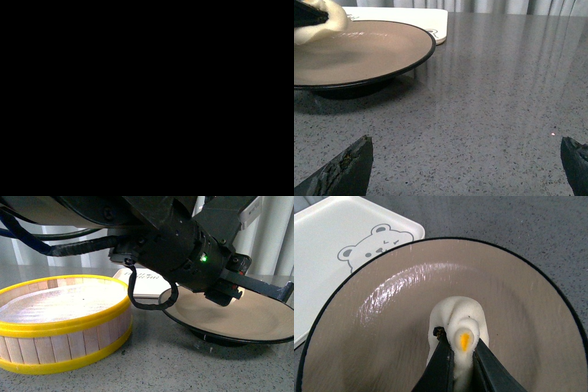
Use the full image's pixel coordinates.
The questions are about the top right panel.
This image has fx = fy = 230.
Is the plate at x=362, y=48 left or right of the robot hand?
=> Left, I think.
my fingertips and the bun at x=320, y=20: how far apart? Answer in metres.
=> I'd put it at 0.222 m.
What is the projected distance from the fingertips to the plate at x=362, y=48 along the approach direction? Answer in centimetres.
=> I'd say 26.2 cm.
